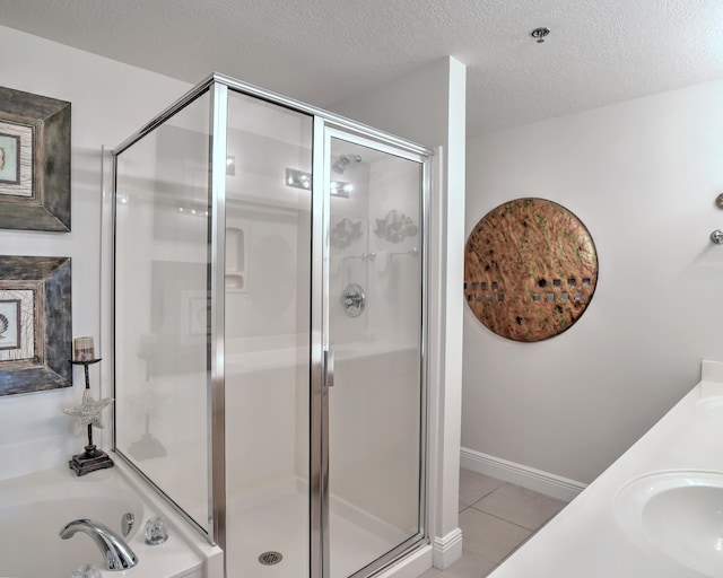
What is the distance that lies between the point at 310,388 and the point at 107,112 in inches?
65.8

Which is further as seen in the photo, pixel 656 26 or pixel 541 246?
pixel 541 246

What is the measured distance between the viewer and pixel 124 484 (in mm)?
1939

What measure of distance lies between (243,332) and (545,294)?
2063mm

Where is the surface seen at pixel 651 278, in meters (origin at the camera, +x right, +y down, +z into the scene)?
(1.64, -0.06, 2.67)

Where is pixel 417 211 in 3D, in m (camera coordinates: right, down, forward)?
(0.27, -0.38, 2.30)

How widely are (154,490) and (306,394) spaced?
2.32 ft

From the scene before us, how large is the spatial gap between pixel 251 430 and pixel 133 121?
1639 millimetres

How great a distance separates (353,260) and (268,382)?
0.63 m

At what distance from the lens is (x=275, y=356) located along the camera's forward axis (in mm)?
1972

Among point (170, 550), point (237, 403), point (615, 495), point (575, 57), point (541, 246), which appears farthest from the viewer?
point (541, 246)

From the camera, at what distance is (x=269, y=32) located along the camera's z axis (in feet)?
6.68

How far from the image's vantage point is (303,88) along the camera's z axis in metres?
2.65

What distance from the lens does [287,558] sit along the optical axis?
195 cm

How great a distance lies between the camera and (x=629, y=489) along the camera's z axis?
41.9 inches

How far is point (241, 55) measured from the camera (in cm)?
225

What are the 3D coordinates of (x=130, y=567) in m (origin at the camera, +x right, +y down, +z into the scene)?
(-0.67, 0.81, 1.38)

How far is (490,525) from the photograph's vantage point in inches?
107

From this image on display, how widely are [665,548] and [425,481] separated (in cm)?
155

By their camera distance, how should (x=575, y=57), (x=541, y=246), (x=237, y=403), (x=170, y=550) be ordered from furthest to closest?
1. (x=541, y=246)
2. (x=575, y=57)
3. (x=237, y=403)
4. (x=170, y=550)

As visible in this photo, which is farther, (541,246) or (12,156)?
(541,246)

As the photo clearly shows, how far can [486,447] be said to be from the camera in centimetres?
341
